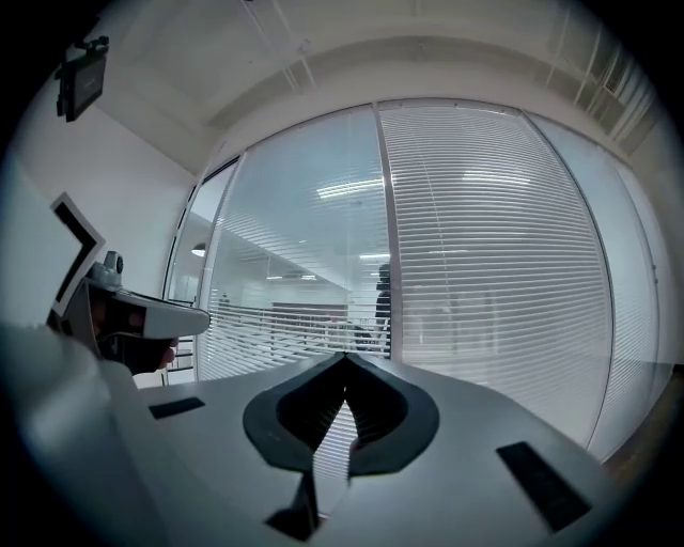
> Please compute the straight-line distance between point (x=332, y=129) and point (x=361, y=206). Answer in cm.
Around 65.1 centimeters.
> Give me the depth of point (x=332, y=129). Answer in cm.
Looks like 79.2 centimeters.
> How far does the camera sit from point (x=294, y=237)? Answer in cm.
It's 66.0 centimeters away.
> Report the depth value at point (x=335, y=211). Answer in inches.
I'd say 24.9 inches.
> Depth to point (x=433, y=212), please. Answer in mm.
About 502 millimeters from the camera.
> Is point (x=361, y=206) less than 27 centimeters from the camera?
No.
